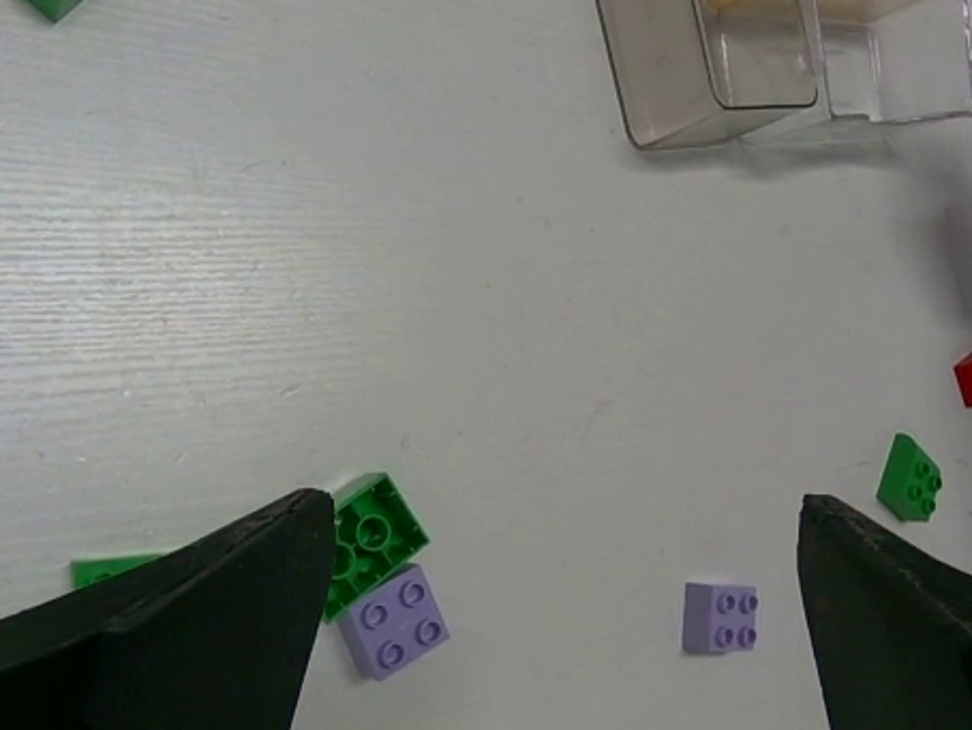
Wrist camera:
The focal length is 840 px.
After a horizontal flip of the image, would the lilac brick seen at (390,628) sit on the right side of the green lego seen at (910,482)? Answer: Yes
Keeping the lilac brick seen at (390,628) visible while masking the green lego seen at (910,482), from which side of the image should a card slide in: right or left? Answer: Right
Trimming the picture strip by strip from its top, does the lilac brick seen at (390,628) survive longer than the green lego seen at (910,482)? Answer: Yes
